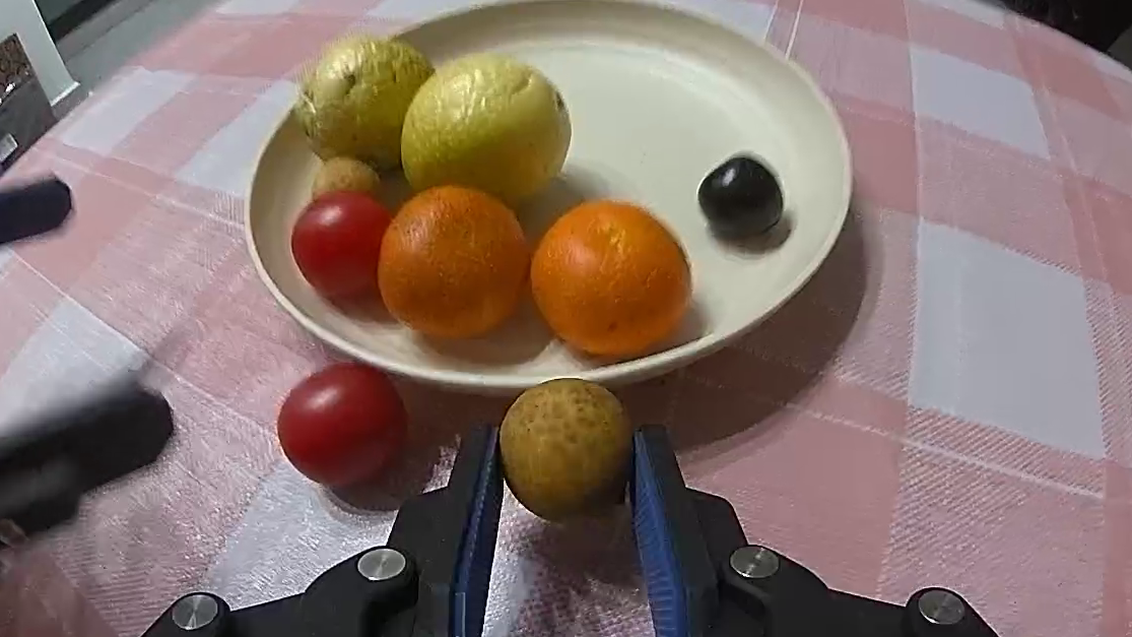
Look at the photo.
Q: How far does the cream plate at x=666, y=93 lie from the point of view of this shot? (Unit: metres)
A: Close to 0.234 metres.
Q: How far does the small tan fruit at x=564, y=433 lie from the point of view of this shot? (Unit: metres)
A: Close to 0.110 metres.
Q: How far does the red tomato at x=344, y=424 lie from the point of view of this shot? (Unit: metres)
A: Close to 0.134 metres.
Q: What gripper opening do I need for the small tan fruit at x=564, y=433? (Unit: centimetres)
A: Looks like 2.5 centimetres.
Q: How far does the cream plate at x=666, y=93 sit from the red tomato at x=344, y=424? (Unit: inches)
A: I get 6.8 inches.
